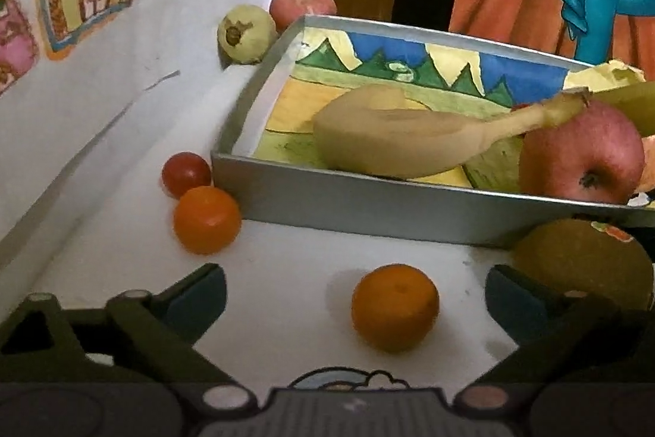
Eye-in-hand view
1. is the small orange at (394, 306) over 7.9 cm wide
No.
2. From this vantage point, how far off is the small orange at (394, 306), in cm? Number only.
15.1
